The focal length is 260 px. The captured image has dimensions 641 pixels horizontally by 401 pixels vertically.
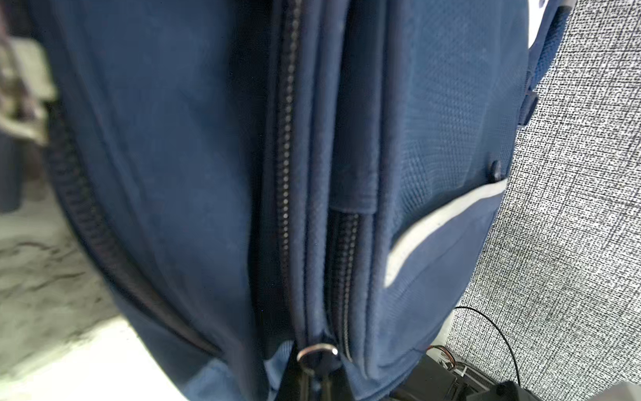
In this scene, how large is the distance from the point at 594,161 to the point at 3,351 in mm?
638

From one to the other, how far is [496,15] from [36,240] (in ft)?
0.464

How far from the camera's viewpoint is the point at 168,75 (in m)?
0.045

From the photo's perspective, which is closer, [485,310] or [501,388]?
[501,388]

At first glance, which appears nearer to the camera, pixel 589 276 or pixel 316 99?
pixel 316 99

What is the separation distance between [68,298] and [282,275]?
5.9cm

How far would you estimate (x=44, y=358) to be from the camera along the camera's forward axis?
0.068 m

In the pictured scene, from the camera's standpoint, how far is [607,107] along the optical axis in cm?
41.4

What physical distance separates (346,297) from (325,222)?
0.98 inches

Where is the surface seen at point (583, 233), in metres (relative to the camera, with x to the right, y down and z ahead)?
(0.438, 0.052, 0.465)

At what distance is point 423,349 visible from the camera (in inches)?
5.98

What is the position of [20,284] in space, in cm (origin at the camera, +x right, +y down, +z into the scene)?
(-7.4, 1.9, 5.9)

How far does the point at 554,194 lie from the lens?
18.81 inches

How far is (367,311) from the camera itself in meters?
0.079

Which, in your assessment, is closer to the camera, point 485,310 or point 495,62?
point 495,62

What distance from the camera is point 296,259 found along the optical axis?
0.219ft

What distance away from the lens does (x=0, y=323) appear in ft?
0.193

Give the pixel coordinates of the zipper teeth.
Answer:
(286,146)
